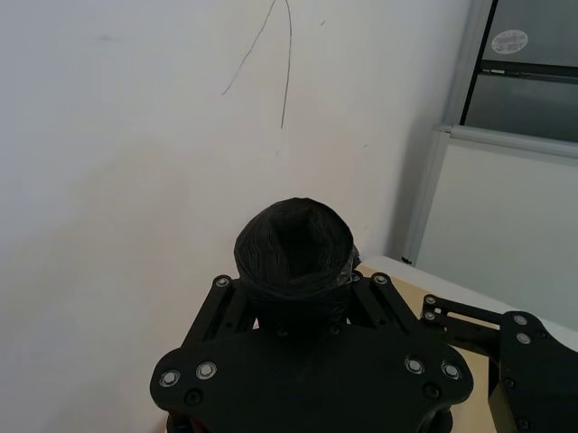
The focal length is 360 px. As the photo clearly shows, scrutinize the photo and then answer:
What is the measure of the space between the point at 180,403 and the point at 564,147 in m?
0.901

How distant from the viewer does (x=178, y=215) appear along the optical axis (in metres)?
0.270

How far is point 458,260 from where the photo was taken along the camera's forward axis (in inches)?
35.81

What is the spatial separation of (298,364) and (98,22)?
184 mm

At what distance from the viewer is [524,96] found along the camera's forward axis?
3.515ft

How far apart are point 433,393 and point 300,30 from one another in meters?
0.309

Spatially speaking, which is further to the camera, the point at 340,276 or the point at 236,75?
the point at 236,75

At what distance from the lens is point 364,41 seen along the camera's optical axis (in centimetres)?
43.1

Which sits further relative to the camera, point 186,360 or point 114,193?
point 114,193

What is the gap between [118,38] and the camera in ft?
0.609

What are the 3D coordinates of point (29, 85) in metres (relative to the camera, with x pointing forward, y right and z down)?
(0.159, -0.117, -0.060)

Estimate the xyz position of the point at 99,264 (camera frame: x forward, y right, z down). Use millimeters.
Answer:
(222, -118, 30)

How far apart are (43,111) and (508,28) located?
1.251 meters

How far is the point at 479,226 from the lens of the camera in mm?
861

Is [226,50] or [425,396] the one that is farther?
[226,50]

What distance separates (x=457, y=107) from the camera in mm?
997

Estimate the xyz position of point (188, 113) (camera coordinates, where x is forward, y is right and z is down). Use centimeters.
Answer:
(24.4, -6.9, -7.2)

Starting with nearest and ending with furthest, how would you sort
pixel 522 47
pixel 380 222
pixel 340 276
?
pixel 340 276
pixel 380 222
pixel 522 47

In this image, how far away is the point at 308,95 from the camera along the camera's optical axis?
0.367 m

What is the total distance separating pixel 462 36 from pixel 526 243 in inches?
21.57

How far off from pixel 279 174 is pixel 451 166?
63.5 cm

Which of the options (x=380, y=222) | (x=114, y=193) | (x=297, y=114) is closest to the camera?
(x=114, y=193)

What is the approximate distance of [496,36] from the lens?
104.3 centimetres
